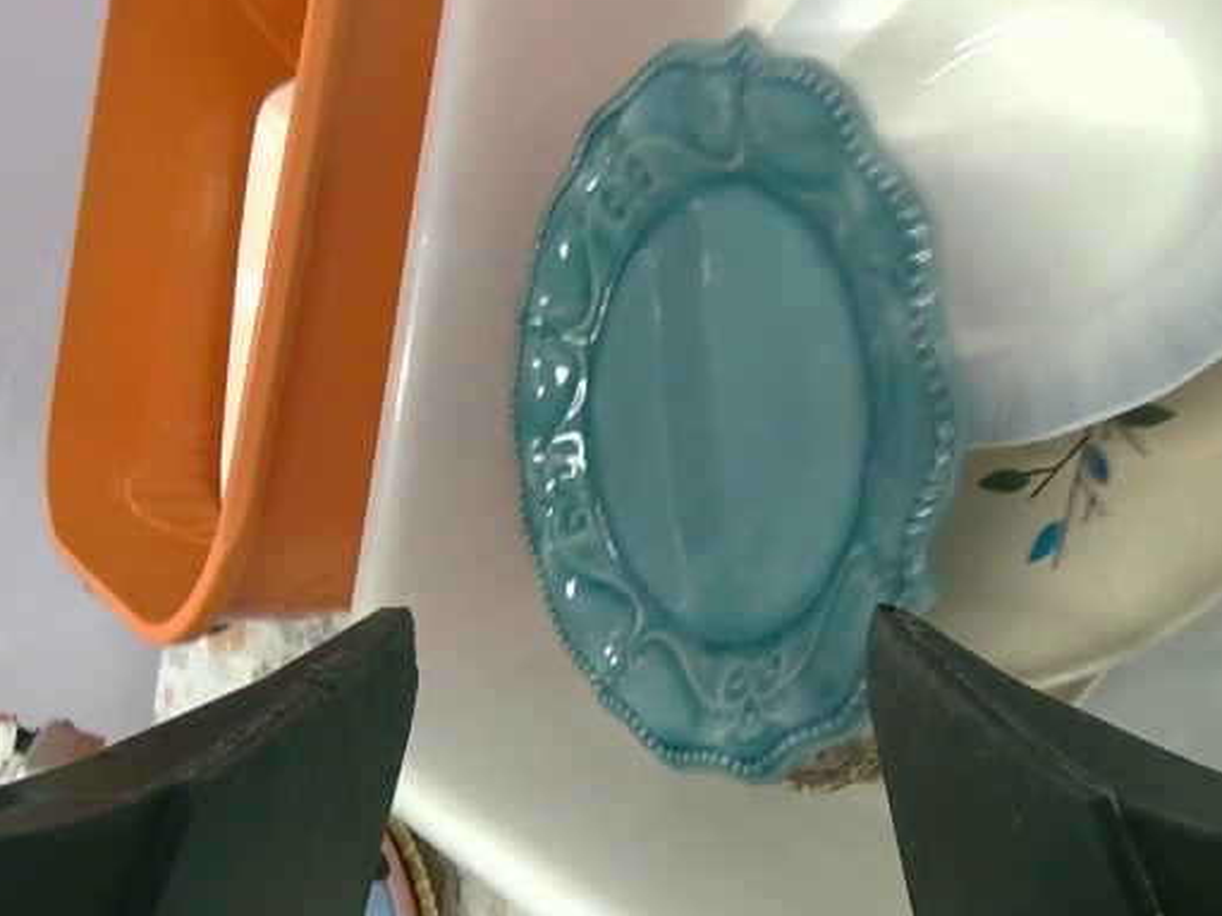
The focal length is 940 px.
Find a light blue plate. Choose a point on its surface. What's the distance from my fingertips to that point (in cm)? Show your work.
Where the fingertips would meet: pixel (640, 629), depth: about 14.9 cm
Light blue plate: pixel (735, 414), depth: about 27.3 cm
Forward = object depth - fingertip depth = 27.3 - 14.9 = 12.4 cm
Right of the fingertips: about 2.6 cm
Down from the fingertips: about -4.6 cm
Total distance = sqrt(forward^2 + right^2 + down^2) = sqrt(12.4^2 + 2.6^2 + (-4.6)^2) = 13.5 cm
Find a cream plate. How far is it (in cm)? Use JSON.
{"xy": [1091, 539], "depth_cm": 24.2}
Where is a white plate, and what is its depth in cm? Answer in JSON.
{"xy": [1144, 115], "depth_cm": 24.8}
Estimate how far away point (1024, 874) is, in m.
0.087
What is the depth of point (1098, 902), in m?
0.072
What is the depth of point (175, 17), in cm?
51.2
